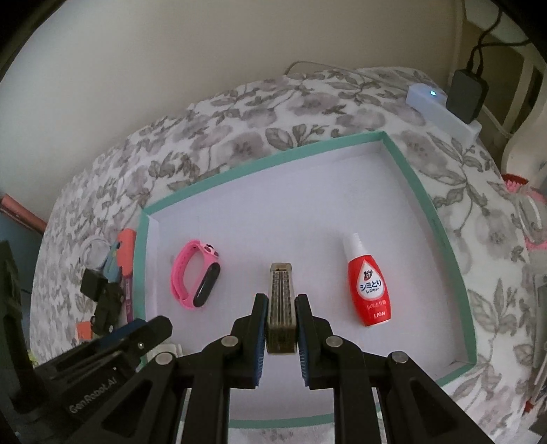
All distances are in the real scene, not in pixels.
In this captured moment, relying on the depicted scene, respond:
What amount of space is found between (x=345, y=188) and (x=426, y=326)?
5.75 inches

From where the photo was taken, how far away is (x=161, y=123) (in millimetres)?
397

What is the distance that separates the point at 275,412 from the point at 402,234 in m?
0.19

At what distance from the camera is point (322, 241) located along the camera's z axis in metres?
0.18

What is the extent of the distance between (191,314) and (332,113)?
0.959 feet

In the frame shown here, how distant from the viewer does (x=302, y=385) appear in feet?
0.44

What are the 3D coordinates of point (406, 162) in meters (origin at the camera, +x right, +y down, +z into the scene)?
(0.120, -0.057, 0.165)

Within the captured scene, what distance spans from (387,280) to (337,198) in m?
0.09

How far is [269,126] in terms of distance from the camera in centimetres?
27.4

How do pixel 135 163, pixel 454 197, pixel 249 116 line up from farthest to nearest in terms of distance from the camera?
pixel 135 163, pixel 249 116, pixel 454 197

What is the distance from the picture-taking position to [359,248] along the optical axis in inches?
6.04

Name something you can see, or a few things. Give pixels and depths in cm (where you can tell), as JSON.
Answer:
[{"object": "red bottle", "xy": [369, 287], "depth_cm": 13.7}, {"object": "pink watch band", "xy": [196, 273]}, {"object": "teal-rimmed white tray", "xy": [275, 158], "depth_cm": 20.8}, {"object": "patterned metal bar", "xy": [282, 312], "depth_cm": 10.1}]

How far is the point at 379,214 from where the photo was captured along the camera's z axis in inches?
7.04

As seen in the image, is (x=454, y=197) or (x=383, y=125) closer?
(x=454, y=197)

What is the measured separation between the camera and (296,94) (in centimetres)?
29.8

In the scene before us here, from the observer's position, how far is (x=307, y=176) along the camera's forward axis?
0.22 meters

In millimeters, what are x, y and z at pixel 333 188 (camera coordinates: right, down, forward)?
(58, -33, 202)

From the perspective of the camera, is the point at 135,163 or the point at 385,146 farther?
the point at 135,163
